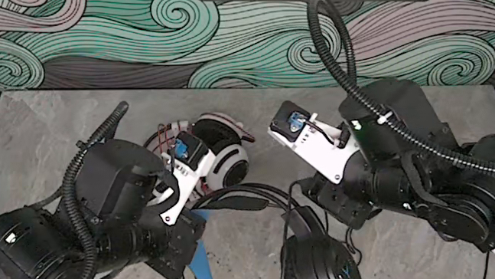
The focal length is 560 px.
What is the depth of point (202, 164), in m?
0.599
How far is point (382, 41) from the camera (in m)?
1.205
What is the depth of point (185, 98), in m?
1.243
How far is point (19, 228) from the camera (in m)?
0.452
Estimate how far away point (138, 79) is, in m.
1.260
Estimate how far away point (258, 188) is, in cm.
62.7
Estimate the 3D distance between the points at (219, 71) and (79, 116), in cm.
32.3
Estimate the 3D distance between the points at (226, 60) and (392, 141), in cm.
78.9
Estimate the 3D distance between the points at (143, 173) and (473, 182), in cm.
26.9
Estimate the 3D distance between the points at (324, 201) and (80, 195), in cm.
24.3
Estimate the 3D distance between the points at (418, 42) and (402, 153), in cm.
81.1
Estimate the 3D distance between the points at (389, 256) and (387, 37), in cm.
47.9
